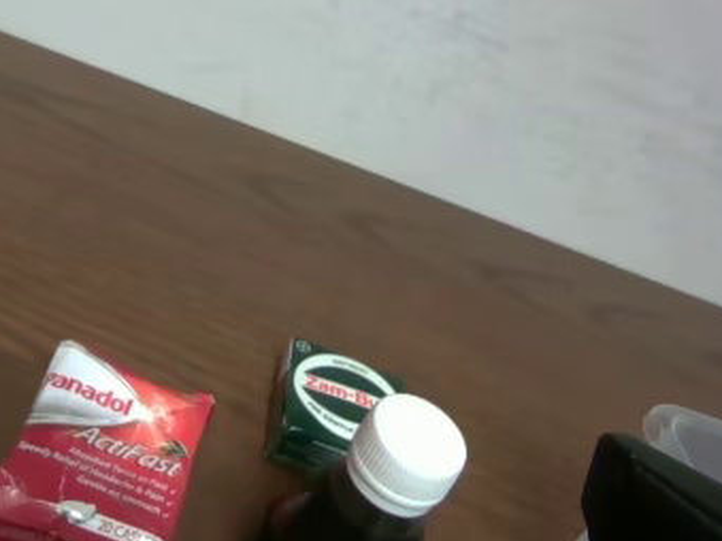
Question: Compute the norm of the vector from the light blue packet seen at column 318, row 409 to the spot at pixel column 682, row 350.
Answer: light blue packet not found

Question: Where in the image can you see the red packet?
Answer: column 96, row 471

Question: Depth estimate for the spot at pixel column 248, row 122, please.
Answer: 61.6 centimeters

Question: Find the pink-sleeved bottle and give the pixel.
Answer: no pink-sleeved bottle in view

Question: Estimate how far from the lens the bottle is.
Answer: 20.3 centimeters

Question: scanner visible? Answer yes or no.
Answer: no

